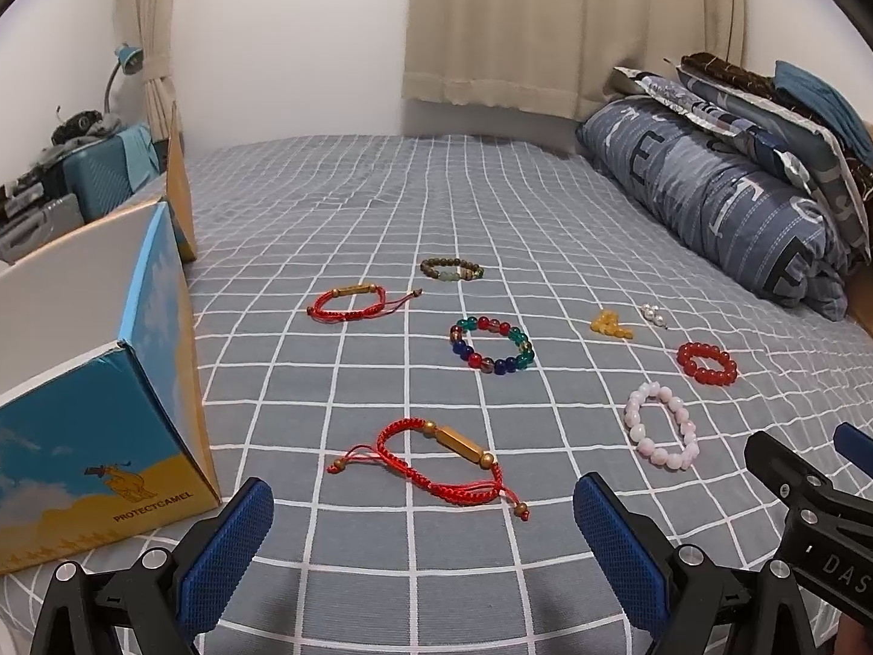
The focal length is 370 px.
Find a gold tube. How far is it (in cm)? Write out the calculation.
Location: (447, 436)
Opposite edges: (435, 430), (481, 457)
Apparent span = √((481 - 435)² + (457 - 430)²) = 53 px
True span ≈ 3.1 cm
Depth = focal length · true span / apparent span = 370 · 3.1 / 53 = 21.6 cm
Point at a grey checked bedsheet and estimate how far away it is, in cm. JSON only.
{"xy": [393, 627], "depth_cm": 13.2}
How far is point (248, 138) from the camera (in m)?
0.99
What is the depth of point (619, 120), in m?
0.75
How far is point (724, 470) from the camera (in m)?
0.20
